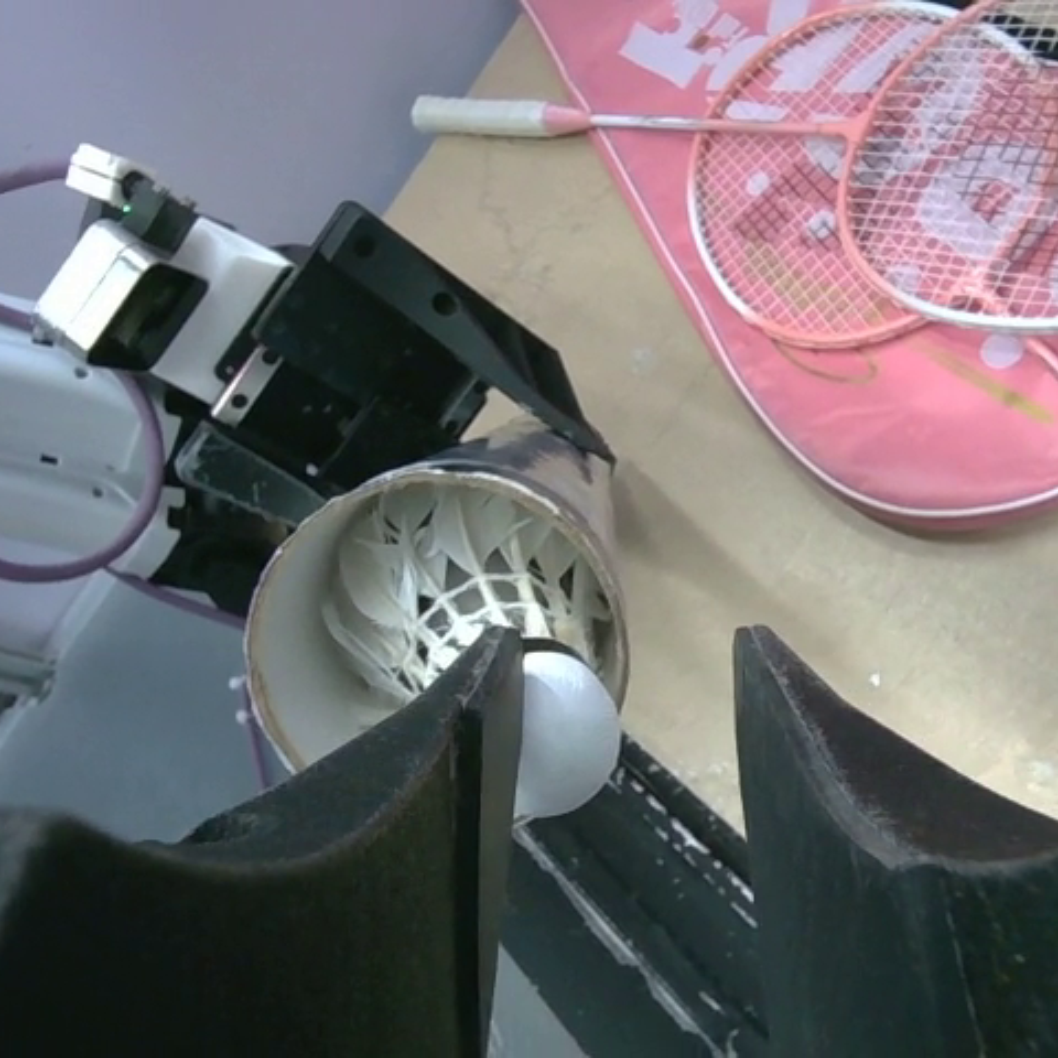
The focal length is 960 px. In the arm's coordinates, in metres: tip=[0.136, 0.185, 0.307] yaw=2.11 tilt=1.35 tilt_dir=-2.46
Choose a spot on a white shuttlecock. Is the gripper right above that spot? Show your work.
White shuttlecock: at (455, 563)
Where the gripper would land: (1036, 837)
Offset right in the image ≈ -0.043 m
Offset up in the image ≈ 0.025 m
Image right, in the arm's axes = (cos(yaw), sin(yaw)) = (cos(2.11), sin(2.11)) = (-0.513, 0.858)
Image up, in the arm's axes = (-sin(yaw), cos(yaw)) = (-0.858, -0.513)
Move = offset right × image right + offset up × image up = -0.043 × (-0.513, 0.858) + 0.025 × (-0.858, -0.513) = (0.001, -0.050) m
New position = tip + move = (0.136, 0.185) + (0.001, -0.050) = (0.137, 0.135) m
Distance to move = √(0.001² + (-0.050)²) = 0.050 m
Lined up (within 0.02 m)? 0.050 ≥ 0.02, so no
